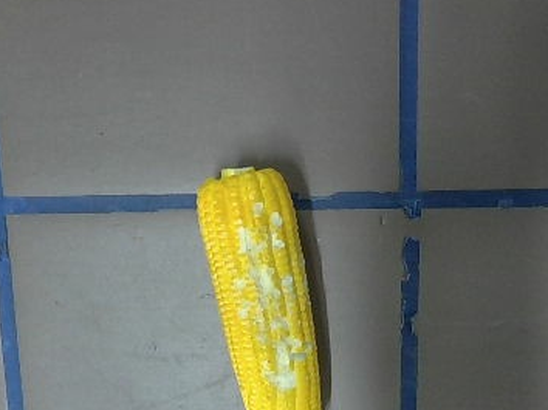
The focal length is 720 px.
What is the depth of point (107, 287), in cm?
42.3
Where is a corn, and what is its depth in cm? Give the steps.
Pixel: (246, 212)
Edge pixels: (225, 335), (311, 318)
Size in the image = √((311 - 225)² + (335 - 318)²) = 88 px
Physical size ≈ 4.7 cm
Depth = focal length × physical size / size in the image = 720 × 4.7 / 88 = 38.5 cm
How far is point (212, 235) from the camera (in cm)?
37.1
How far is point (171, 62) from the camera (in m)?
0.394
